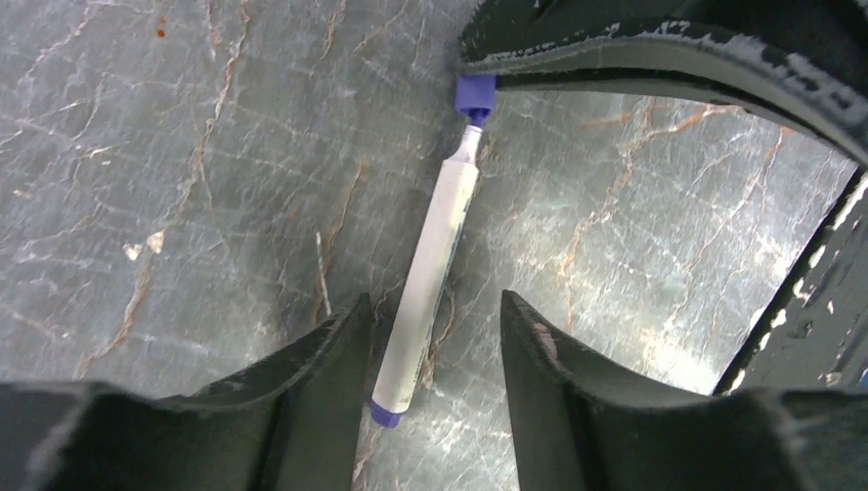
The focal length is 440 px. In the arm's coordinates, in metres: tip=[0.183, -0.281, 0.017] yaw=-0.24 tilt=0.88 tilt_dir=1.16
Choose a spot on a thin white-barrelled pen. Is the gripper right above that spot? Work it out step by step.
Thin white-barrelled pen: pixel (430, 256)
Where the gripper would land: (431, 299)
Offset right in the picture ≈ -0.001 m
Offset up in the picture ≈ 0.015 m
Picture right, in the arm's axes = (cos(yaw), sin(yaw)) = (cos(-0.24), sin(-0.24)) = (0.971, -0.238)
Picture up, in the arm's axes = (-sin(yaw), cos(yaw)) = (0.238, 0.971)
Move = offset right × picture right + offset up × picture up = -0.001 × (0.971, -0.238) + 0.015 × (0.238, 0.971) = (0.003, 0.015) m
Target = tip + move = (0.183, -0.281) + (0.003, 0.015) = (0.186, -0.266) m
Length of the move = √(0.003² + 0.015²) = 0.015 m
Lined up (within 0.02 m)? 0.015 < 0.02, so yes
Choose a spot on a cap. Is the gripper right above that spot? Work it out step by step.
Cap: pixel (475, 94)
Where the gripper would land: (431, 299)
Offset right in the picture ≈ 0.012 m
Offset up in the picture ≈ 0.068 m
Picture right, in the arm's axes = (cos(yaw), sin(yaw)) = (cos(-0.24), sin(-0.24)) = (0.971, -0.238)
Picture up, in the arm's axes = (-sin(yaw), cos(yaw)) = (0.238, 0.971)
Move = offset right × picture right + offset up × picture up = 0.012 × (0.971, -0.238) + 0.068 × (0.238, 0.971) = (0.028, 0.063) m
Target = tip + move = (0.183, -0.281) + (0.028, 0.063) = (0.211, -0.218) m
Length of the move = √(0.028² + 0.063²) = 0.069 m
Lined up (within 0.02 m)? 0.069 ≥ 0.02, so no
